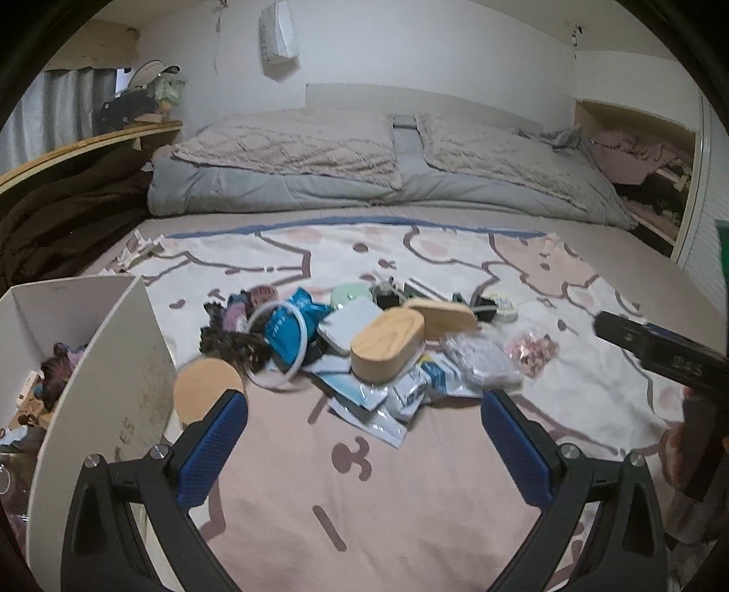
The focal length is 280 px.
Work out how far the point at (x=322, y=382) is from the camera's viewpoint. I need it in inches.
about 9.7 inches
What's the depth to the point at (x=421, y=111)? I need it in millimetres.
about 935 millimetres
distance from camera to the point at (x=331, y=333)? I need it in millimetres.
about 252 millimetres
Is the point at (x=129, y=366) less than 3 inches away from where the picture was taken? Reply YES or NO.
NO
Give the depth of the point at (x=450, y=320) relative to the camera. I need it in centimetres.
about 28.5 centimetres
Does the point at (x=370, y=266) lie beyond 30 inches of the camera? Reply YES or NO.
NO
